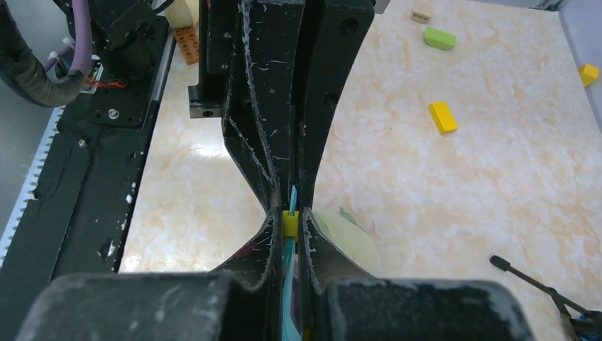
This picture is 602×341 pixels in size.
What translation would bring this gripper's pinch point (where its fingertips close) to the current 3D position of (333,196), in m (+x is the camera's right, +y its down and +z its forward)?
(0.047, 0.012, 0.265)

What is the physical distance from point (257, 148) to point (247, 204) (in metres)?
0.246

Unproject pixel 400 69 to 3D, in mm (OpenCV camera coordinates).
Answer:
(165, -170, 507)

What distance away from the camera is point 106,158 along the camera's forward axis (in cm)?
39.6

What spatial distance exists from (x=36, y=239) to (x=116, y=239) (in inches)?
3.31

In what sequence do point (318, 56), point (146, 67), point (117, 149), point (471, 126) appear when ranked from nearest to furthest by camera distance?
1. point (318, 56)
2. point (117, 149)
3. point (146, 67)
4. point (471, 126)

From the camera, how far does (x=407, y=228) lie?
1.341 ft

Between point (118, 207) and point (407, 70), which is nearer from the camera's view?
point (118, 207)

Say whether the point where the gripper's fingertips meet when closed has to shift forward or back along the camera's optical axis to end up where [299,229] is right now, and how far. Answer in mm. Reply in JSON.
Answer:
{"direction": "back", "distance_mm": 31}

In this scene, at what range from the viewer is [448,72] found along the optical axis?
517 mm

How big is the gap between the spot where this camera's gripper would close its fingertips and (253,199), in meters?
0.259

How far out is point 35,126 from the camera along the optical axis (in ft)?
1.310

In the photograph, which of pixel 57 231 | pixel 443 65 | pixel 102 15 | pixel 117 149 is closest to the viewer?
pixel 102 15

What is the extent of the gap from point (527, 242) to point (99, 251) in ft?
1.816

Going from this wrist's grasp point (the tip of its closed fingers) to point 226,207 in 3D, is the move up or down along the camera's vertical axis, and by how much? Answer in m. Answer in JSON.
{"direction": "down", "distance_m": 0.024}

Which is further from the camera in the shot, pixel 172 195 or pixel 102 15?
pixel 172 195

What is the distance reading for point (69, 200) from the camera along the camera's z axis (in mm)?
367

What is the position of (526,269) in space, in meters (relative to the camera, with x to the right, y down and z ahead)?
(0.301, 0.130, 0.406)

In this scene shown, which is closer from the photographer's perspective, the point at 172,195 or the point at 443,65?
the point at 172,195

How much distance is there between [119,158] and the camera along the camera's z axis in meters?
0.399

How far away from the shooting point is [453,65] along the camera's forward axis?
524 millimetres

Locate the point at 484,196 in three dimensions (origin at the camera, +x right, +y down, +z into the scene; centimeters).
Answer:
(26.4, 3.4, 43.9)

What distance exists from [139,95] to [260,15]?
1.269ft

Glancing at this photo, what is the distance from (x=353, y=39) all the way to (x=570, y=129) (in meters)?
0.569

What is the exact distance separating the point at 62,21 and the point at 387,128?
20.63 inches

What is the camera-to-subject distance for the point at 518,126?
493 mm

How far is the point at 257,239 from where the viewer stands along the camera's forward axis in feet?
0.338
